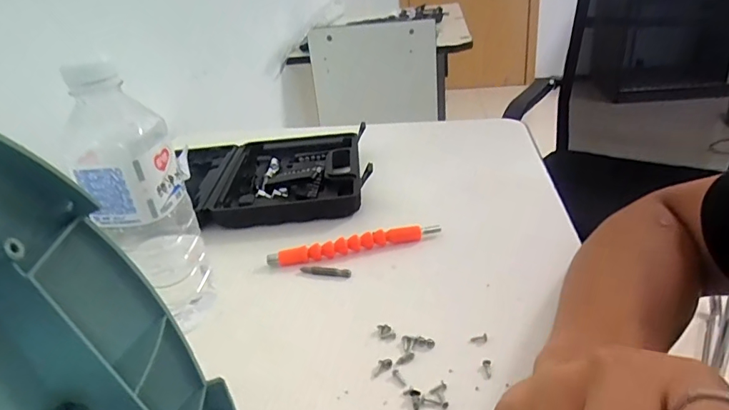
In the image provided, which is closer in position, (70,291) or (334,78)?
(70,291)

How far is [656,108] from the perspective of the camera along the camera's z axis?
242.8 cm

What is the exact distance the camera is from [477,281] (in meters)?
0.409

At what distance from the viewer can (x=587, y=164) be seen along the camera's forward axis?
1.227 m

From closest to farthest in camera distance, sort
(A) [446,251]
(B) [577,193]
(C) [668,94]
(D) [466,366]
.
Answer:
(D) [466,366]
(A) [446,251]
(B) [577,193]
(C) [668,94]

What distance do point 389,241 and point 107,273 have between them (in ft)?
1.025

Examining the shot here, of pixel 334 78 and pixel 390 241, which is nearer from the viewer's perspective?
pixel 390 241

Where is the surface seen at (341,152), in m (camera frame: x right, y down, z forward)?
(-0.029, -0.068, 0.620)

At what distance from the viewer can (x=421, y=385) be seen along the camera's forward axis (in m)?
0.314

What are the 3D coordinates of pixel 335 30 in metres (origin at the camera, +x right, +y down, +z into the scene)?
(-0.080, -0.483, 1.322)

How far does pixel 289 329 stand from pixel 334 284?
0.062m

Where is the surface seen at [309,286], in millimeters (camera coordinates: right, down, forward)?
(-48, 72, 424)

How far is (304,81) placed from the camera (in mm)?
1441

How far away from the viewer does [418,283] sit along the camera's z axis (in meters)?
0.409

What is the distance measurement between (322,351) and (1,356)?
0.778ft

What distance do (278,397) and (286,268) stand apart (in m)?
0.145

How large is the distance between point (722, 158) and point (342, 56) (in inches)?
65.57

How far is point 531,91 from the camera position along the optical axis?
3.779ft

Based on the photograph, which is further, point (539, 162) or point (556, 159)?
point (556, 159)

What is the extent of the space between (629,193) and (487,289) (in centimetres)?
95.1

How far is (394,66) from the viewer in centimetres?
142.3

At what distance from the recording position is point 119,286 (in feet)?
0.588

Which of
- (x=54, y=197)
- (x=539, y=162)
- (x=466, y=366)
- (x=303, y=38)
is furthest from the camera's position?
(x=303, y=38)
